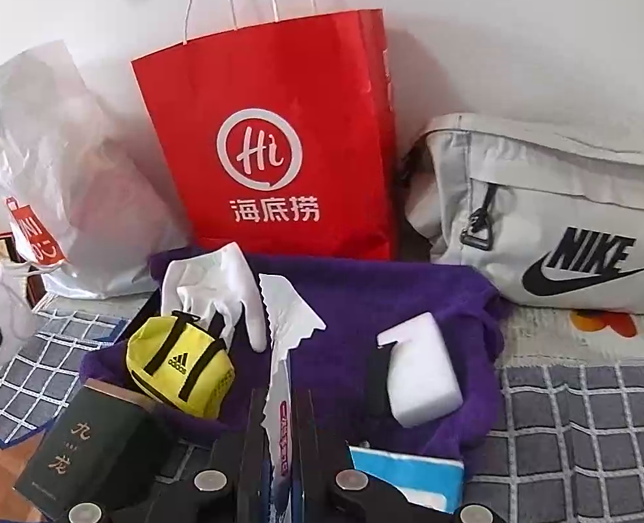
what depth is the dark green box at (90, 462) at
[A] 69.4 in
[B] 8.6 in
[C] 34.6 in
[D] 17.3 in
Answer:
B
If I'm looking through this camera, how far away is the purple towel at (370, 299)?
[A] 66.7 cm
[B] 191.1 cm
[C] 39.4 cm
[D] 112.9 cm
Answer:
C
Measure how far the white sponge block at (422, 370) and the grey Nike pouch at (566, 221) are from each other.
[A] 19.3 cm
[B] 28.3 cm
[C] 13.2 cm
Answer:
A
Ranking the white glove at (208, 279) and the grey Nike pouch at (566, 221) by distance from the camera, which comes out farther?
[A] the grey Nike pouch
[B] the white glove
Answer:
B
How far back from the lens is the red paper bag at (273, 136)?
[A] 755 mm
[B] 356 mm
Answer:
B
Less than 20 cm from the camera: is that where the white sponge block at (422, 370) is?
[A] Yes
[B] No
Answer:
B
